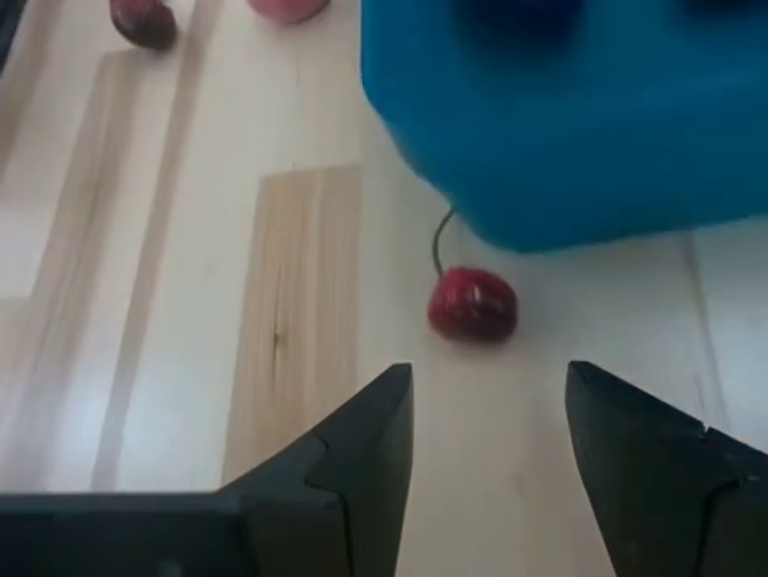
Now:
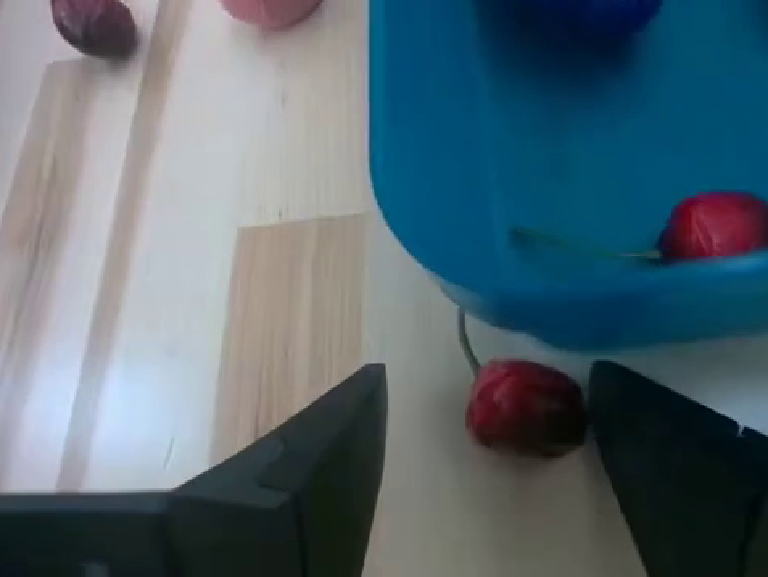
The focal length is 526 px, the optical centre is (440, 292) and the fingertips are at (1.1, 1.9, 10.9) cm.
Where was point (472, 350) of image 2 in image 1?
[439, 259]
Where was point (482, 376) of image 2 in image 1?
[444, 281]
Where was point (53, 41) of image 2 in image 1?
[108, 35]
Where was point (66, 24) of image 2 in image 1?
[121, 22]
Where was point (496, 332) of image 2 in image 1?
[459, 249]
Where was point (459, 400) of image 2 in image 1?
[429, 301]
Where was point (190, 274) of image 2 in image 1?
[222, 214]
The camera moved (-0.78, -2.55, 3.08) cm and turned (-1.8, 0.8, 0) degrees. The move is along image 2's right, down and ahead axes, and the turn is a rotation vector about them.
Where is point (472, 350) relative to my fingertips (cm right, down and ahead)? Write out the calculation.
In image 1: (439, 259)
Lens distortion: small
Without the rotation = (439, 259) rotated by (1.8, -0.8, 0) degrees = (432, 242)
Parallax in y = 242 - 350 = -108 px
Pixels from centre = 242 - 292 = -50 px
Depth = (focal length · move down - pixels from centre · move ahead) / parallax = (526 · (-2.55) - (-50) · 3.08) / (-108) = (-1341.3 - (-154)) / (-108) = -1187.3 / (-108) = 11.0 cm
Right of the camera = (x - centre x) · depth / focal length = (472 - 440) · 11.0 / 526 = 0.7 cm
Down from the camera = (y - centre y) · depth / focal length = (350 - 292) · 11.0 / 526 = 1.2 cm
Offset = (right, down, depth) - fingertips = (0.7, 1.2, 11.0) - (1.1, 1.9, 10.9) = (-0.4, -0.7, 0.1) cm
Would the fingertips close on that exact spot? yes
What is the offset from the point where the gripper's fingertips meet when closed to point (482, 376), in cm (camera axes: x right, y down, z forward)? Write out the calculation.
In image 1: (444, 281)
Lens distortion: small
Without the rotation = (444, 281) rotated by (1.8, -0.8, 0) degrees = (437, 264)
Parallax in y = 264 - 376 = -112 px
Pixels from centre = 264 - 292 = -28 px
Depth = (focal length · move down - pixels from centre · move ahead) / parallax = (526 · (-2.55) - (-28) · 3.08) / (-112) = (-1341.3 - (-86.24)) / (-112) = -1255.06 / (-112) = 11.2 cm
Right of the camera = (x - centre x) · depth / focal length = (482 - 440) · 11.2 / 526 = 0.9 cm
Down from the camera = (y - centre y) · depth / focal length = (376 - 292) · 11.2 / 526 = 1.8 cm
Offset = (right, down, depth) - fingertips = (0.9, 1.8, 11.2) - (1.1, 1.9, 10.9) = (-0.2, -0.1, 0.3) cm
Would the fingertips close on that exact spot? yes
